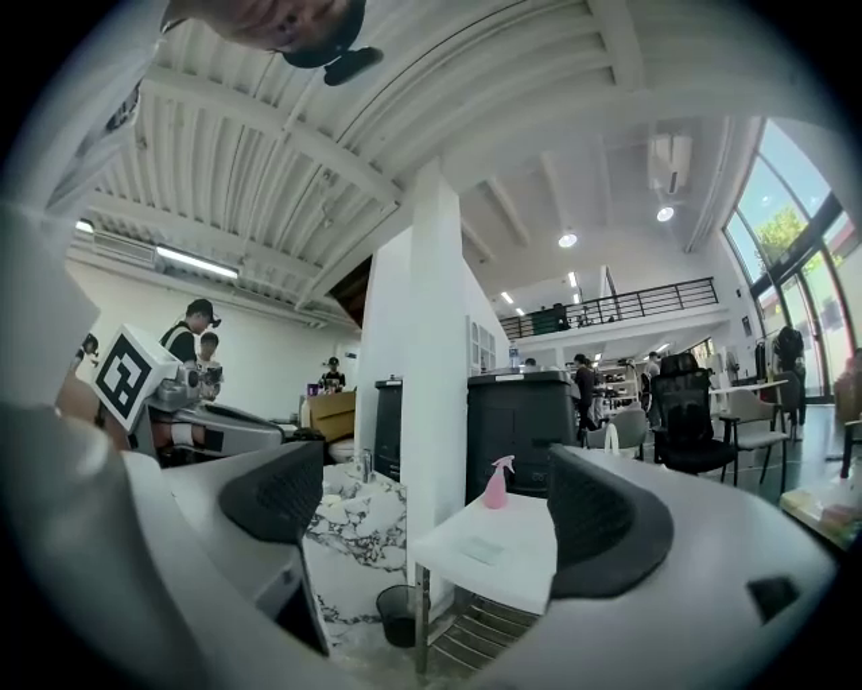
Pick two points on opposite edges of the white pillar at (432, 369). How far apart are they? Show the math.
Physical span ≈ 30.4 cm
Edges: (404, 371), (466, 367)
Span in pixels = √((466 − 404)² + (371 − 367)²) = 62 px
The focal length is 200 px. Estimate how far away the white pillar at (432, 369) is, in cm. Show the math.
Distance = focal length × physical span ÷ span in pixels = 200 × 30.4 ÷ 62 = 98.1 cm
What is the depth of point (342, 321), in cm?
385.2
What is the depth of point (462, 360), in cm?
102.0
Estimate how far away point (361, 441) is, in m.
1.504
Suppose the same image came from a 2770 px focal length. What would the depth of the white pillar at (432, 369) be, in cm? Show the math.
Distance = focal length × physical span ÷ span in pixels = 2770 × 30.4 ÷ 62 = 1358.2 cm
